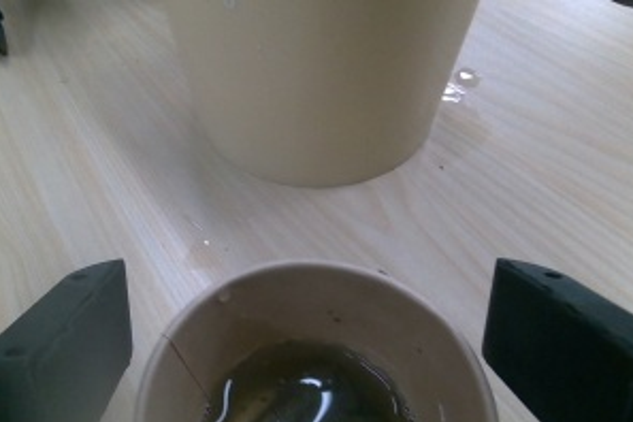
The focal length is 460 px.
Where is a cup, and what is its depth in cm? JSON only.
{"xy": [318, 75], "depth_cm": 17.8}
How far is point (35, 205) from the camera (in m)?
0.24
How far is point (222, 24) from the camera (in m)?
0.17
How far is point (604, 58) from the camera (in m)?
0.28
